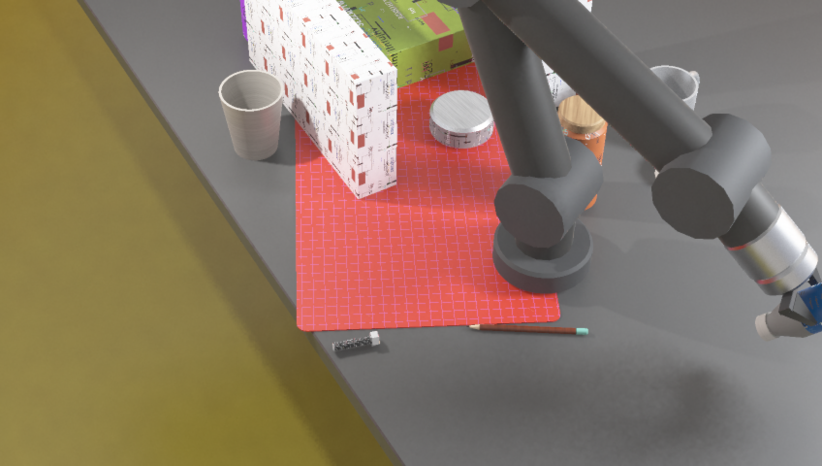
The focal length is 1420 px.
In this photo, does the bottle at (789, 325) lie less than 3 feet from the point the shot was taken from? no
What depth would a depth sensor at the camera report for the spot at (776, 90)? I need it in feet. 6.4
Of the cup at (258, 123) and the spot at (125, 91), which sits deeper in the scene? spot at (125, 91)
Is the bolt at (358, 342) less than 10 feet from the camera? yes
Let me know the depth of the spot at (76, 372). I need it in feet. 8.5
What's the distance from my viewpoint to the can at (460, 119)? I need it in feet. 6.1
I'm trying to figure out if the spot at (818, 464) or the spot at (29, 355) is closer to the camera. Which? spot at (818, 464)
